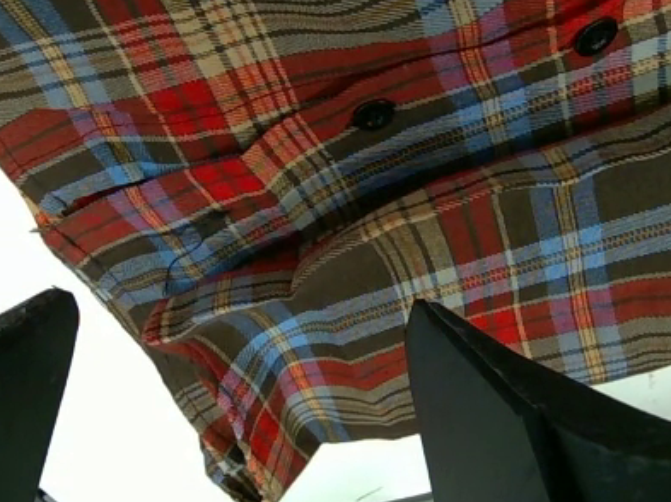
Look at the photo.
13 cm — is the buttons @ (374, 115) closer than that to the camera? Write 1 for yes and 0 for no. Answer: 0
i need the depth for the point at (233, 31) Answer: 18.1 cm.
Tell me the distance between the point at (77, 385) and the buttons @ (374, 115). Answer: 18.4 cm.
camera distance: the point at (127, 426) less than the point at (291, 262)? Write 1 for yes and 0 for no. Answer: 0
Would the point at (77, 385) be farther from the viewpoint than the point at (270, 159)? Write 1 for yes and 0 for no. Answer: 1
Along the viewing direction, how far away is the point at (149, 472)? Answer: 33.7 cm.
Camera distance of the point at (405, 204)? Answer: 21.4 cm.
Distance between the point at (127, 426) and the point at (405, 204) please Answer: 18.5 cm.
